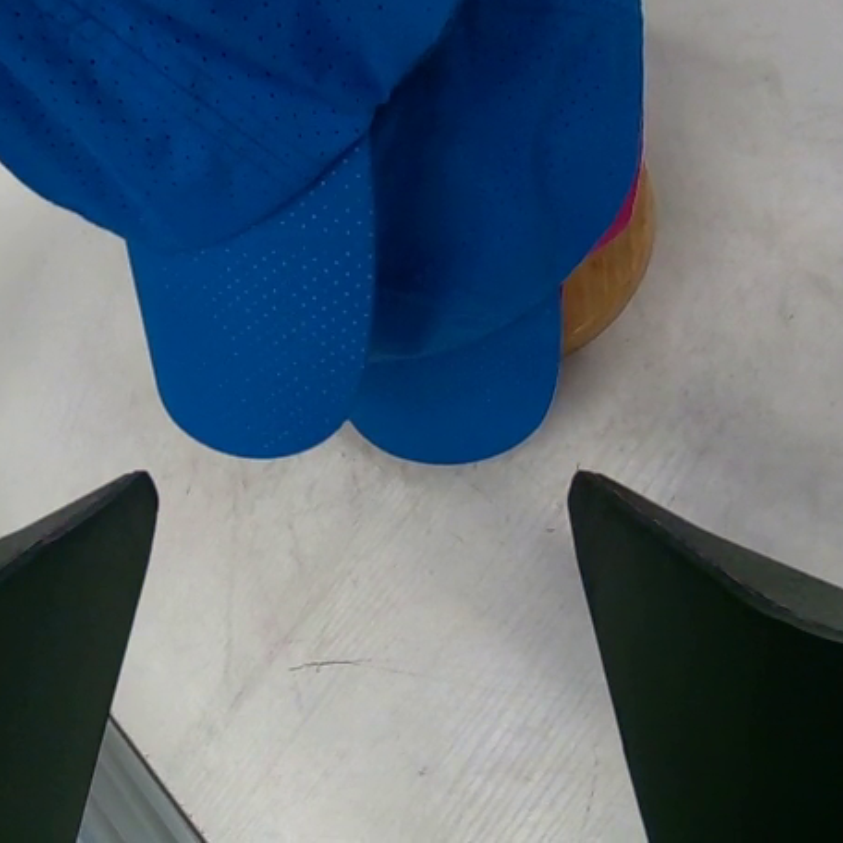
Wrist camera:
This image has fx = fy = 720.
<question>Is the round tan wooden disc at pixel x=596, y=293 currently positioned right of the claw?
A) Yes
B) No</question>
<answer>A</answer>
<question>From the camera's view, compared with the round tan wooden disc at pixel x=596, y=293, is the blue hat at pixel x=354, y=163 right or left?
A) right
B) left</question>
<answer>B</answer>
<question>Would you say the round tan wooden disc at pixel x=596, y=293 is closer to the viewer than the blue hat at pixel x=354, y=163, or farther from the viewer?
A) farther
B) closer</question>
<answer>A</answer>
